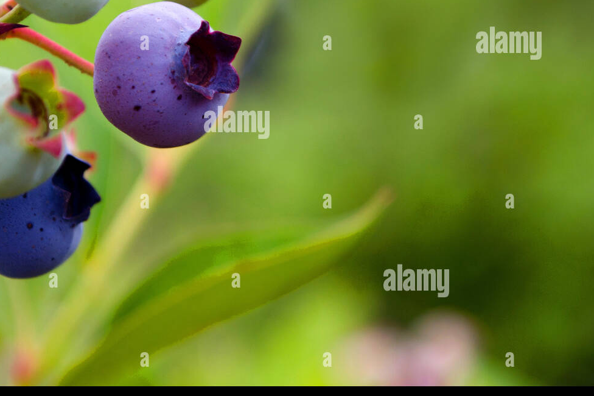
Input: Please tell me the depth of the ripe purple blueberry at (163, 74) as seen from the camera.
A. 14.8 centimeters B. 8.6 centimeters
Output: B. 8.6 centimeters
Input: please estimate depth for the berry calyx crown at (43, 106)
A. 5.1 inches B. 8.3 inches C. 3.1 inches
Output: C. 3.1 inches
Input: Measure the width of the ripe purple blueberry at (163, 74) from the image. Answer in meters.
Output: 0.013 meters.
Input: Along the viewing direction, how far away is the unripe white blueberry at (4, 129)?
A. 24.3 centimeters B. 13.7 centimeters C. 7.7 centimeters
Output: C. 7.7 centimeters
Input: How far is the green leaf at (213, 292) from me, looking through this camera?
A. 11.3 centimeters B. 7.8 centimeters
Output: A. 11.3 centimeters
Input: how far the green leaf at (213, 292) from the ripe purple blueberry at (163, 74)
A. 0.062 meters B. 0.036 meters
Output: B. 0.036 meters
